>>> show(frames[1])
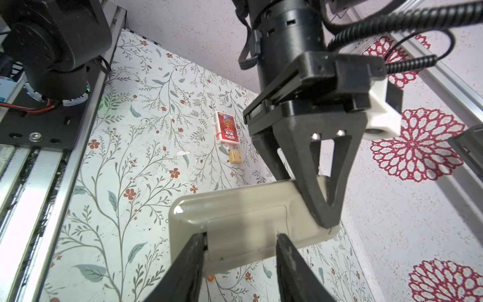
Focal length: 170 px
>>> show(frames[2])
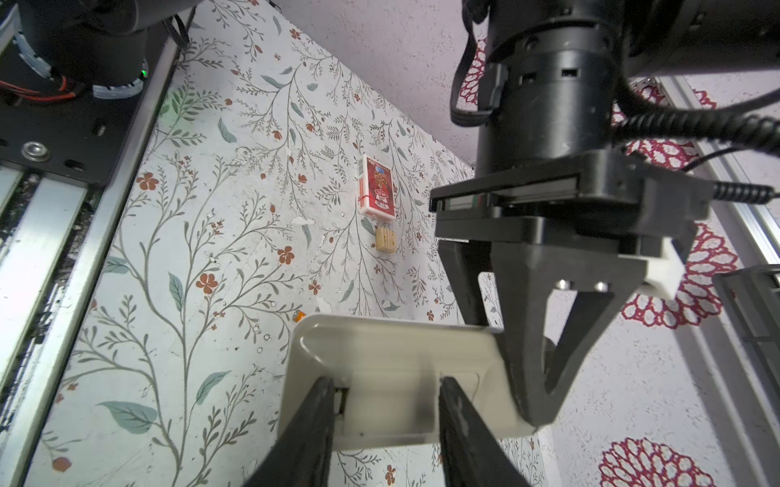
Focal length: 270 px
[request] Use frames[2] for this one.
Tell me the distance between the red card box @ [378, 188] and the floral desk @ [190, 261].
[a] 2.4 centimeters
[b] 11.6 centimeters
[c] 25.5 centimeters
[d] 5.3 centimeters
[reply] [c] 25.5 centimeters
